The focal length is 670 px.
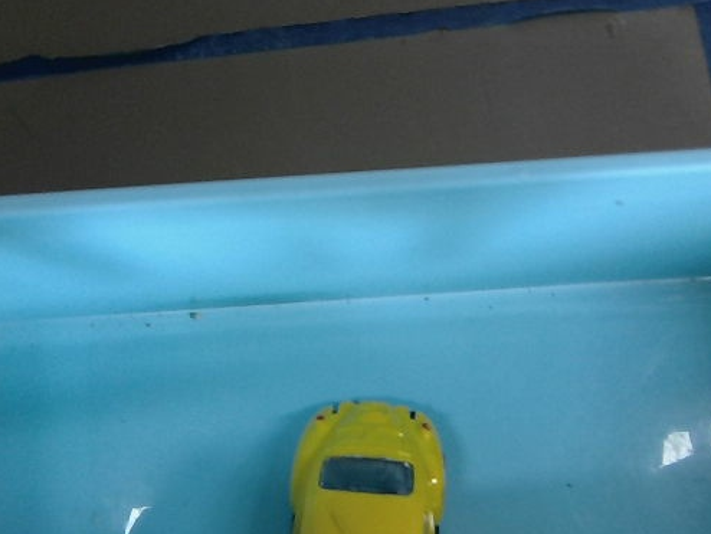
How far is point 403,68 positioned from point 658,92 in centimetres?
9.5

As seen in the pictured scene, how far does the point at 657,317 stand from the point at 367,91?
0.132m

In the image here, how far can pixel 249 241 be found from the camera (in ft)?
0.533

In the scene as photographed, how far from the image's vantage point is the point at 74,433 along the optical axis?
227 millimetres

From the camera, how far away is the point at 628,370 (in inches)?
8.82

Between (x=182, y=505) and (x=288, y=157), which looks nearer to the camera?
(x=182, y=505)

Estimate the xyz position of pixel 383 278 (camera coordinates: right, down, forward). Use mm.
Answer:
(9, 4, 209)

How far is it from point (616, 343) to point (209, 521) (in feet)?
0.489

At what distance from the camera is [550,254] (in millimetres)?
190

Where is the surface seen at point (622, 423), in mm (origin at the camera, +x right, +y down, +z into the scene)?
(89, 52, 220)

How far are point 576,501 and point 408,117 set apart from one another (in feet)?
0.480

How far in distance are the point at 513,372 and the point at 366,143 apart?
0.098 meters

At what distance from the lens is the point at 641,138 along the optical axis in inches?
9.57

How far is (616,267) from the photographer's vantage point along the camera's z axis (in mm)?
210

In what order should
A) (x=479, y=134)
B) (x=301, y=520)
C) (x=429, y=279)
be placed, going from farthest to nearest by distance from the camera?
1. (x=479, y=134)
2. (x=429, y=279)
3. (x=301, y=520)

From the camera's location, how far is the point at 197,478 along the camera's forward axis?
0.222 meters

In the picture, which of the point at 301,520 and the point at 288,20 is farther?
the point at 288,20

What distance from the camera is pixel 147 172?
24.9 cm

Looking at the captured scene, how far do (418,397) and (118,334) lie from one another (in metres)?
0.107

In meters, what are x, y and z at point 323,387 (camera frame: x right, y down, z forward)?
(-0.011, 0.041, 0.227)

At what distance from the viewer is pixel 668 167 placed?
0.434 ft

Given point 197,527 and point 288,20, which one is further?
point 288,20

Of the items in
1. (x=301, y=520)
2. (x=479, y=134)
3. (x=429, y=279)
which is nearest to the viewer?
(x=301, y=520)
